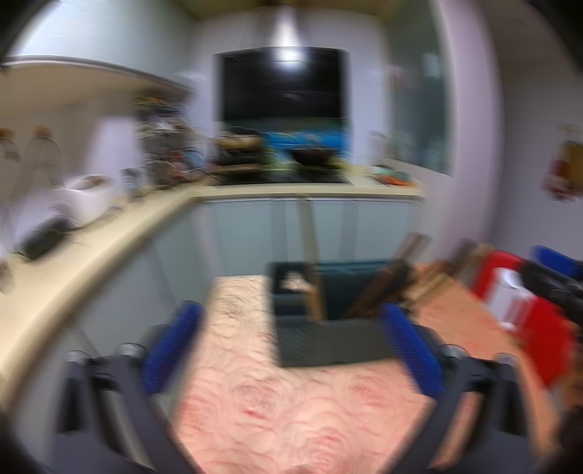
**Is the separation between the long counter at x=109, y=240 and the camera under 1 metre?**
Yep.

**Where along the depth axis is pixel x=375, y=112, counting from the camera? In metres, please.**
1.352 metres.

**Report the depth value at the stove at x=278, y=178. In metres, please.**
1.227 metres.

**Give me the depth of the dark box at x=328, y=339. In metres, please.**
0.294 metres.

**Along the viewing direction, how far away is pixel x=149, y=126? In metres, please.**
0.992 metres.

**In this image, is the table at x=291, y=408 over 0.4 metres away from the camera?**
Nope.

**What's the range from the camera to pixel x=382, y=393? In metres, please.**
0.271 metres.

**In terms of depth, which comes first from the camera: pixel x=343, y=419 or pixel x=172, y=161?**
Pixel x=343, y=419.

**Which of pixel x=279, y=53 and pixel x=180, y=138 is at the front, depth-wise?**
Pixel x=279, y=53.

